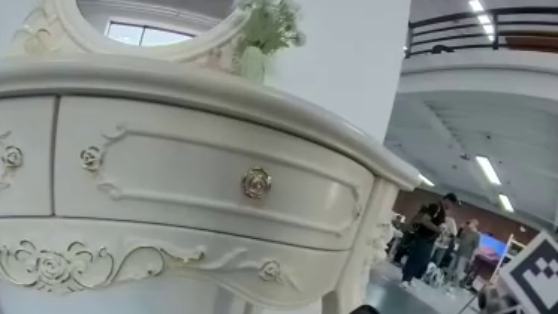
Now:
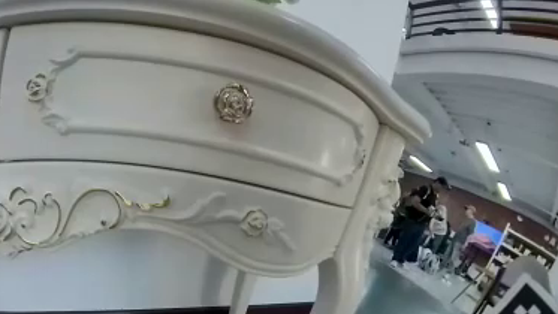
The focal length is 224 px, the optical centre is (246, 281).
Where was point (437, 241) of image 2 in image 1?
[440, 254]
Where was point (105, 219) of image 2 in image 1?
[151, 269]
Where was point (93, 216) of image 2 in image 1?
[141, 266]
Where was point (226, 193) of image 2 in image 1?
[248, 249]
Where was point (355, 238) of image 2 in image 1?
[353, 273]
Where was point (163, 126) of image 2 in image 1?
[199, 197]
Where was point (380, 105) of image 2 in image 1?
[374, 164]
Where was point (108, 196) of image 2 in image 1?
[154, 251]
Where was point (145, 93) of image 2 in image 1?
[185, 169]
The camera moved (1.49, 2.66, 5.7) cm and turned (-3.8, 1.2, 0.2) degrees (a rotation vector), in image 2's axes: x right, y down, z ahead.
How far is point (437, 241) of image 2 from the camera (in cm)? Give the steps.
In image 1: (440, 254)
Lens distortion: too large to triangulate
Depth ≈ 373.2 cm
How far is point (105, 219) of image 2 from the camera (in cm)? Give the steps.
In image 1: (151, 269)
Lens distortion: too large to triangulate
Depth ≈ 18.0 cm
